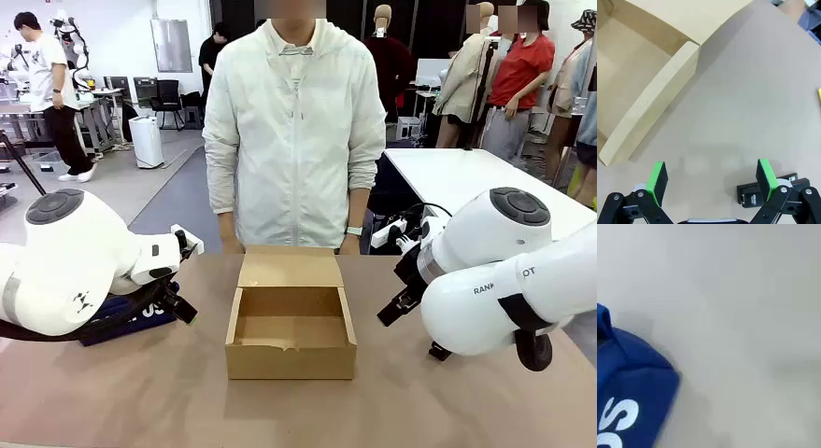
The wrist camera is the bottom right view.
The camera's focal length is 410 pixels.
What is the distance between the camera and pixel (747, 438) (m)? 0.248
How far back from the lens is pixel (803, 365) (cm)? 24.4
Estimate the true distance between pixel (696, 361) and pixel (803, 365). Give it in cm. 6.9
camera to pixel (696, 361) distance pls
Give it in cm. 26.6
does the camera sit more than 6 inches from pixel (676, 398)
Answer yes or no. Yes
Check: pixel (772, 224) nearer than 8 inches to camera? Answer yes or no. No
